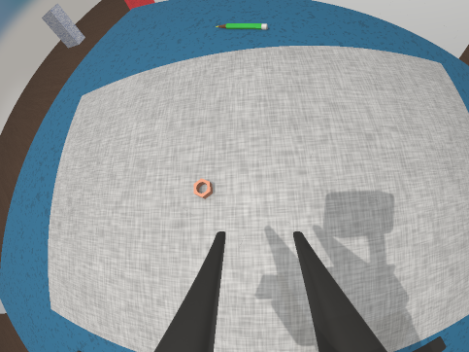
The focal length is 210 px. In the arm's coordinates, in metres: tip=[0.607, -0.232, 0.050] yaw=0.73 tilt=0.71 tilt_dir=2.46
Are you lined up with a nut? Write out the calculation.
Nut: at (199, 185)
Going straight down, the gripper lands at: (264, 236)
Offset right in the picture ≈ -0.061 m
Offset up in the picture ≈ 0.048 m
Picture right, in the arm's axes = (cos(yaw), sin(yaw)) = (cos(0.73), sin(0.73)) = (0.745, 0.667)
Picture up, in the arm's axes = (-sin(yaw), cos(yaw)) = (-0.667, 0.745)
Move = offset right × picture right + offset up × picture up = -0.061 × (0.745, 0.667) + 0.048 × (-0.667, 0.745) = (-0.077, -0.005) m
Goal = tip + move = (0.607, -0.232) + (-0.077, -0.005) = (0.530, -0.237) m
Length of the move = √((-0.077)² + (-0.005)²) = 0.077 m
Lined up (within 0.02 m)? 0.077 ≥ 0.02, so no
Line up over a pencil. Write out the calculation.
Pencil: at (245, 26)
Going straight down, the gripper lands at: (264, 236)
Offset right in the picture ≈ -0.018 m
Offset up in the picture ≈ 0.298 m
Picture right, in the arm's axes = (cos(yaw), sin(yaw)) = (cos(0.73), sin(0.73)) = (0.745, 0.667)
Picture up, in the arm's axes = (-sin(yaw), cos(yaw)) = (-0.667, 0.745)
Move = offset right × picture right + offset up × picture up = -0.018 × (0.745, 0.667) + 0.298 × (-0.667, 0.745) = (-0.212, 0.210) m
Goal = tip + move = (0.607, -0.232) + (-0.212, 0.210) = (0.395, -0.022) m
Length of the move = √((-0.212)² + 0.210²) = 0.298 m
Lined up already (within 0.02 m)? 0.298 ≥ 0.02, so no
